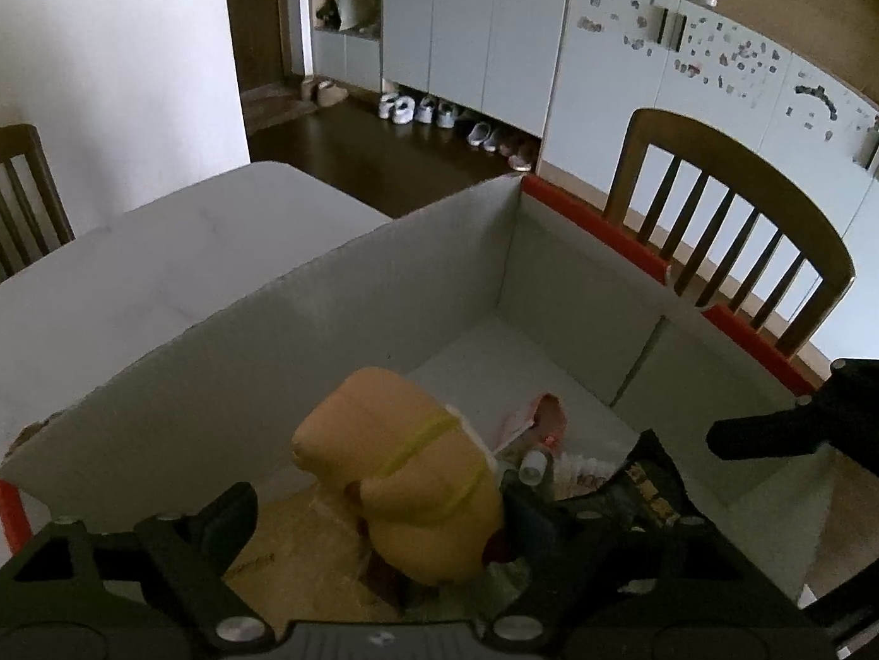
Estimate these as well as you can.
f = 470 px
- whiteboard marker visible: no
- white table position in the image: 133,285
